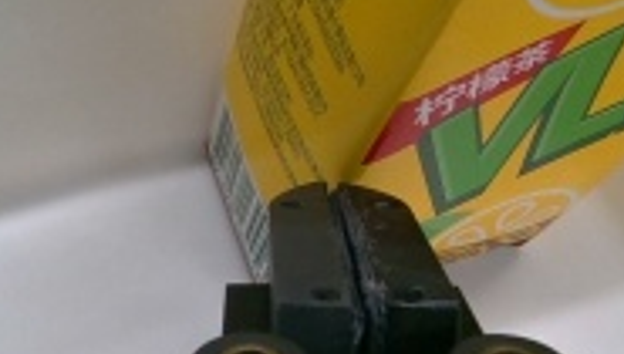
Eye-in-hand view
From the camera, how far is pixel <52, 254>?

5.4 inches

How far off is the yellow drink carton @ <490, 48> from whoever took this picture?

3.4 inches

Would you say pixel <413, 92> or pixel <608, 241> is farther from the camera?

Pixel <608, 241>

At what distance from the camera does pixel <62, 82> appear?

5.0 inches

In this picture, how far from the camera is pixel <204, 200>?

5.9 inches

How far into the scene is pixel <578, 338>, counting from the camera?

6.2 inches

